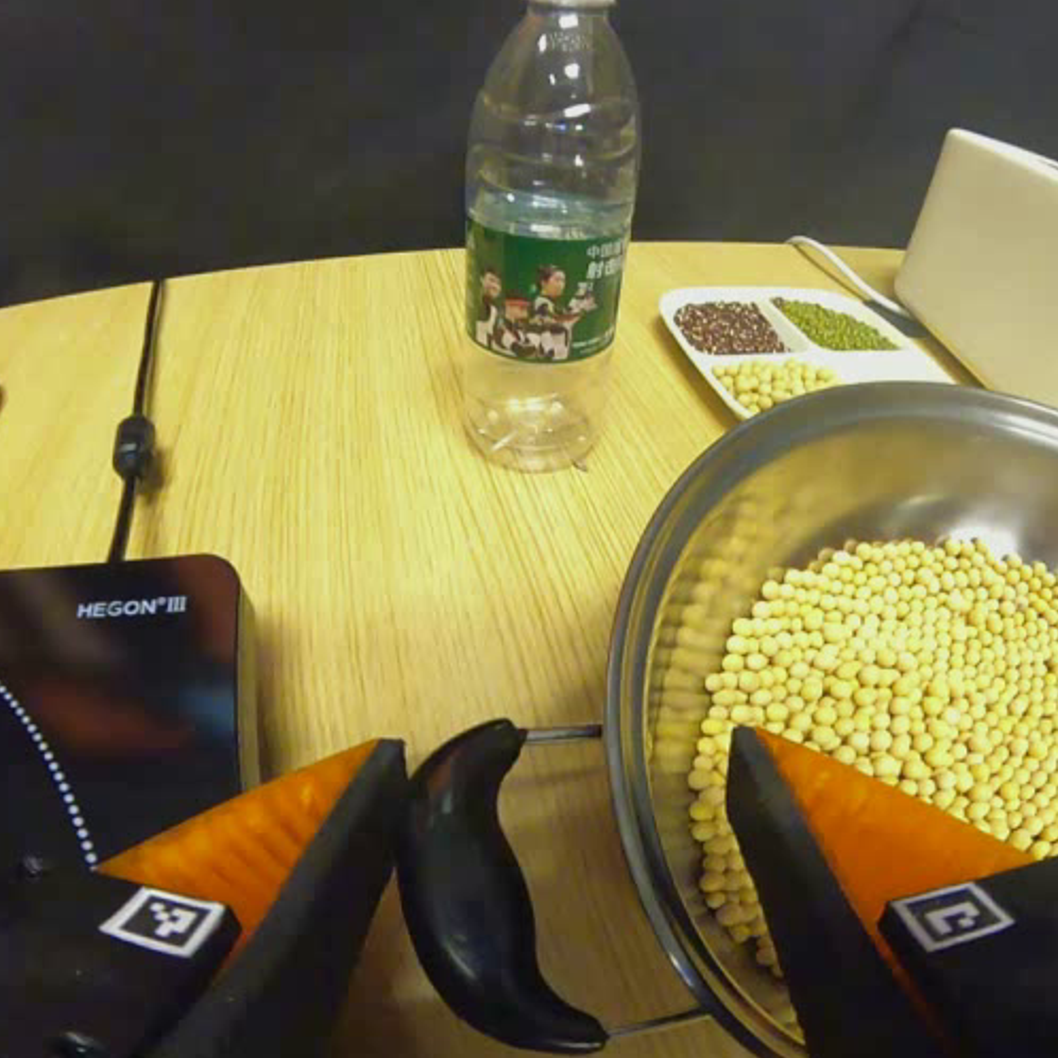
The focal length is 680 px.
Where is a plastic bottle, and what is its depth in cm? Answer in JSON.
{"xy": [557, 98], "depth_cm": 18.1}
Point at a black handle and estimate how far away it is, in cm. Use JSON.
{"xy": [462, 874], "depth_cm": 10.7}
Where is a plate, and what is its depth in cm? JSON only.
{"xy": [906, 364], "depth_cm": 34.6}
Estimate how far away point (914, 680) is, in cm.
18.8
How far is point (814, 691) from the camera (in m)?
0.186
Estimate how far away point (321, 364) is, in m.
0.334
